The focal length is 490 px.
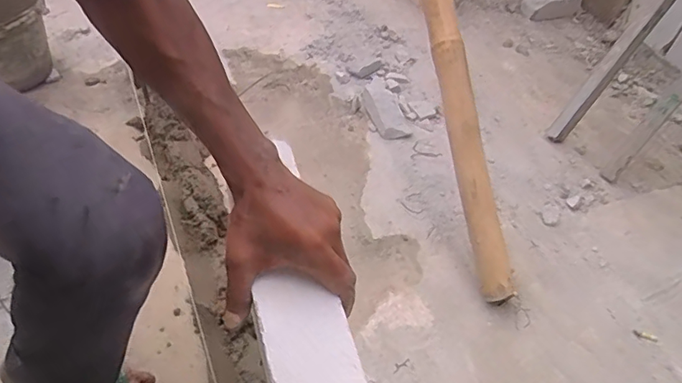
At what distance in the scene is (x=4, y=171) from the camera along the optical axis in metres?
0.370

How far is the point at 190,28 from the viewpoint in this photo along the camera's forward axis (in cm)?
43.4

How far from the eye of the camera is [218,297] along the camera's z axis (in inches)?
32.67

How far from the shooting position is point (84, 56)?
132.6cm

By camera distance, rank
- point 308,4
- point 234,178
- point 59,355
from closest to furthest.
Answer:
point 234,178 → point 59,355 → point 308,4

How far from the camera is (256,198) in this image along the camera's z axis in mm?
427

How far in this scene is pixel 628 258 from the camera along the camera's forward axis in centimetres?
102.6

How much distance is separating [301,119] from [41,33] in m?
0.652

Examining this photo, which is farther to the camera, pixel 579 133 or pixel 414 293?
pixel 579 133

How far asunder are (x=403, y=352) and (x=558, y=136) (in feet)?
2.416

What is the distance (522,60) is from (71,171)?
145.0 centimetres

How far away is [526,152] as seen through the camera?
1246 millimetres

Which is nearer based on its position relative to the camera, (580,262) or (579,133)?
(580,262)

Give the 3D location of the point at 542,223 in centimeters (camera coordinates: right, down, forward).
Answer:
(44.1, 7.0, 107.9)

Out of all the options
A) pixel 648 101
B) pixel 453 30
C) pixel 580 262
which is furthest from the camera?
pixel 648 101

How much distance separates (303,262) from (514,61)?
1.348 metres

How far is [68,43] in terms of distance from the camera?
1350 millimetres

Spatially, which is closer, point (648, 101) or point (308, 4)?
point (648, 101)

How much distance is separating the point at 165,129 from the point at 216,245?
32.6 centimetres

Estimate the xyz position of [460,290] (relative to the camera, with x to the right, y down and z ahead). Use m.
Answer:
(0.225, 0.185, 0.929)

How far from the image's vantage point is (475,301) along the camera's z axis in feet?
3.002

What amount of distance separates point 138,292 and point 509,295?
644 millimetres

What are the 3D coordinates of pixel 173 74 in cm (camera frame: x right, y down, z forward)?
(-14.2, -9.9, 41.9)
